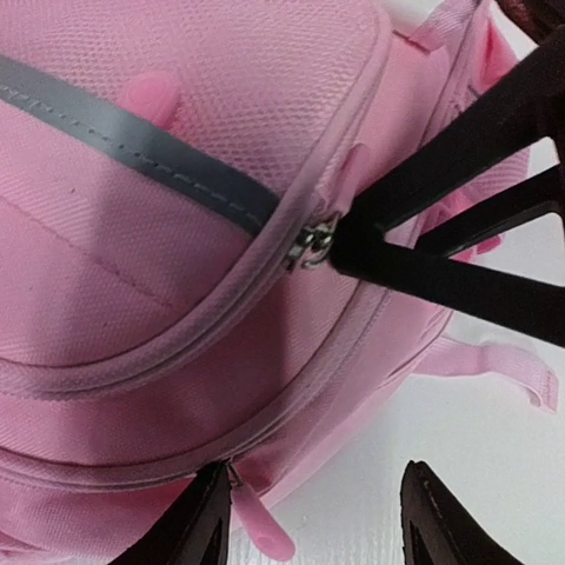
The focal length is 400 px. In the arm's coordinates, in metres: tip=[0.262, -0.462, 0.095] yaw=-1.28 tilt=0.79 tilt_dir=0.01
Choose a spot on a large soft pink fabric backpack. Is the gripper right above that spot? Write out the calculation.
Large soft pink fabric backpack: pixel (161, 158)
Going straight down, the gripper lands at: (269, 439)
Offset right in the image ≈ -0.041 m
Offset up in the image ≈ 0.065 m
Image right, in the arm's axes = (cos(yaw), sin(yaw)) = (cos(-1.28), sin(-1.28)) = (0.287, -0.958)
Image up, in the arm's axes = (-sin(yaw), cos(yaw)) = (0.958, 0.287)
Move = offset right · image right + offset up · image up = -0.041 · (0.287, -0.958) + 0.065 · (0.958, 0.287) = (0.051, 0.058) m
New position = tip + move = (0.262, -0.462) + (0.051, 0.058) = (0.313, -0.404) m
Length of the move = √(0.051² + 0.058²) = 0.077 m
Lined up (within 0.02 m)? 0.077 ≥ 0.02, so no
